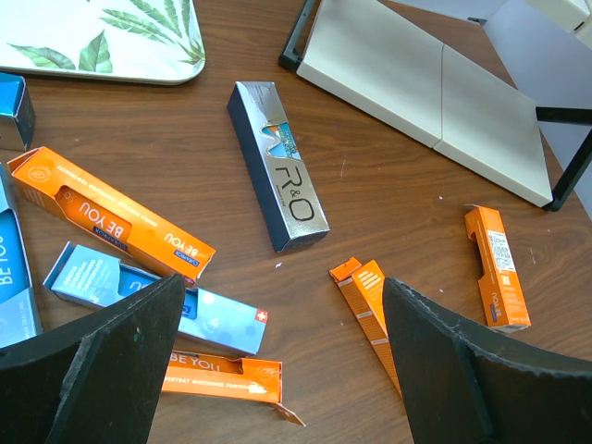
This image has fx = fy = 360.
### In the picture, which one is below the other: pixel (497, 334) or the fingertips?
pixel (497, 334)

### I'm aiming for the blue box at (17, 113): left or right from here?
left

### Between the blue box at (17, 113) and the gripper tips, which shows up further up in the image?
the blue box at (17, 113)

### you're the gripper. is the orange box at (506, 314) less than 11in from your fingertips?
nope

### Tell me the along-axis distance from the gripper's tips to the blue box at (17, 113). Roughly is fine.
approx. 17cm

